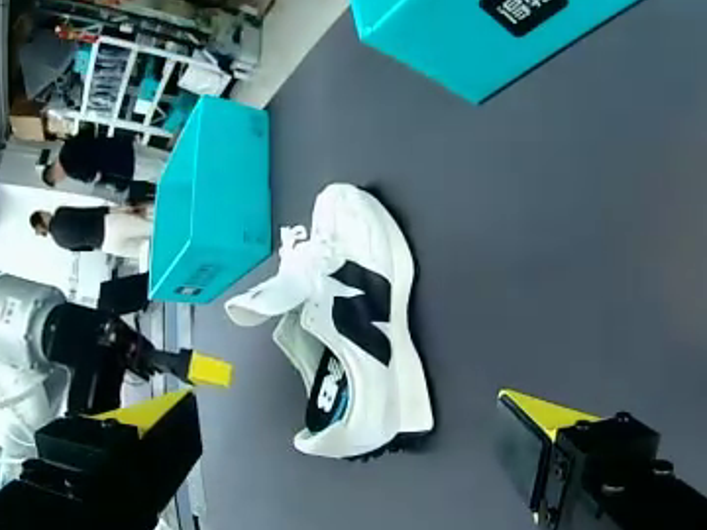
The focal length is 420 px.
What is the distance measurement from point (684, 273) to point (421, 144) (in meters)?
0.291

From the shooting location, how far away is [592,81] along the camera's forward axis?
0.868ft

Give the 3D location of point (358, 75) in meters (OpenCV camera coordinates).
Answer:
(0.007, -0.261, 0.528)

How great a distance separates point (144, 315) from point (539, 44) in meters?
1.857

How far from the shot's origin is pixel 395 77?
0.462 metres

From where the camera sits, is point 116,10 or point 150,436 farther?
point 116,10

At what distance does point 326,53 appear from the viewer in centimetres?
60.7

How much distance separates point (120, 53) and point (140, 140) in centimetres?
140.4

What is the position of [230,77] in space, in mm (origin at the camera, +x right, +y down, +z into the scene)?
(-1095, -1665, 3296)

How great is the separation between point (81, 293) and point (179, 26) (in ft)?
9.276

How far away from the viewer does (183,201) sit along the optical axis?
98.0 centimetres

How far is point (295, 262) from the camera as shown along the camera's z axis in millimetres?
401

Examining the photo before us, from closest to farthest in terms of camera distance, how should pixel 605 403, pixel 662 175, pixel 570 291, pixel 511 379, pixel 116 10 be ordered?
pixel 662 175
pixel 605 403
pixel 570 291
pixel 511 379
pixel 116 10

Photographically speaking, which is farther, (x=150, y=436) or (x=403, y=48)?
(x=403, y=48)

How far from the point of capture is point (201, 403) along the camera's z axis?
35.94 inches

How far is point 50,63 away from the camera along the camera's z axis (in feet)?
7.923

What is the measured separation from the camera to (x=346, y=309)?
0.371 m

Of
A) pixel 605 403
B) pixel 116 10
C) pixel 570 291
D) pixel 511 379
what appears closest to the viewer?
pixel 605 403

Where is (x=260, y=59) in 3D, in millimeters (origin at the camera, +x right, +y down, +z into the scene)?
(-782, -1717, 3097)

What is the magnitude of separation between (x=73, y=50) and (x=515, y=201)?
3.652 metres

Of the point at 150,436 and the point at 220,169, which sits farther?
the point at 220,169

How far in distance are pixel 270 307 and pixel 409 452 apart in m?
0.205

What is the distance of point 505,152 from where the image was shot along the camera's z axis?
1.093 ft
